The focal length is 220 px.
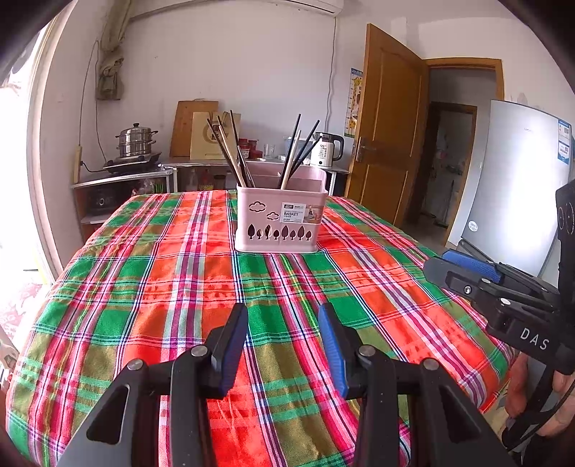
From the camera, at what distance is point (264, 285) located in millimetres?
297

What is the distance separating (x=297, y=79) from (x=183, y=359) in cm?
191.5

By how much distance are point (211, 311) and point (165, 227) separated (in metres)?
0.257

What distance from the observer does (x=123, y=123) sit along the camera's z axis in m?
1.118

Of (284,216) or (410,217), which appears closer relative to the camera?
(284,216)

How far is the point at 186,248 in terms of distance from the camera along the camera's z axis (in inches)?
13.50

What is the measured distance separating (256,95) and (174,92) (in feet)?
2.060

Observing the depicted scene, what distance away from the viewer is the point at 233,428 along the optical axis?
0.129 metres

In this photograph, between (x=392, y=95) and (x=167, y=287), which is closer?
(x=167, y=287)

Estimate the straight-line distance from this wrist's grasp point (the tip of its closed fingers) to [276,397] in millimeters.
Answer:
97

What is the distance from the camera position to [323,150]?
1.282m

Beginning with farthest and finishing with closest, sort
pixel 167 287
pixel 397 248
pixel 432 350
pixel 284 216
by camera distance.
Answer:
pixel 397 248 > pixel 284 216 > pixel 167 287 > pixel 432 350

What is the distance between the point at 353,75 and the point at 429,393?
7.142 ft

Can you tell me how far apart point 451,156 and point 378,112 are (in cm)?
276.4

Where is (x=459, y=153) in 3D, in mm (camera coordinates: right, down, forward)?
(2905, -1627, 2553)

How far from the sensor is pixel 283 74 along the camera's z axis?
1315mm

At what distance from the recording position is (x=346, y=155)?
176.6 cm

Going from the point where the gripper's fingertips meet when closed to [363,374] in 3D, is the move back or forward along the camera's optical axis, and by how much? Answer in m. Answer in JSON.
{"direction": "back", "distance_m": 0.064}

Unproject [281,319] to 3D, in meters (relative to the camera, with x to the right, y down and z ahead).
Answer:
(-0.004, 0.078, 0.247)

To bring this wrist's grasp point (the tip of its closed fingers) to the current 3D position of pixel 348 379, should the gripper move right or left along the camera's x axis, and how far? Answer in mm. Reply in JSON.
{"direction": "right", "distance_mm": 22}

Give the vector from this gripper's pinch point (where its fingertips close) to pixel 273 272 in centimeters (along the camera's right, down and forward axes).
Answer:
(-1.7, -0.3, 19.4)

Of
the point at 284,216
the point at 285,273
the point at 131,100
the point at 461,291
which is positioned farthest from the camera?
the point at 131,100

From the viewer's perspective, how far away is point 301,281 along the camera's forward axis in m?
0.312

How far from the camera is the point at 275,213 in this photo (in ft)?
1.145

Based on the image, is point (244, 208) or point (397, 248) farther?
point (397, 248)

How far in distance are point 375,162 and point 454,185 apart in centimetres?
290.2

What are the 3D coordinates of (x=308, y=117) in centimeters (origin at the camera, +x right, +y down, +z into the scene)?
(19.4, -109.1, 155.3)
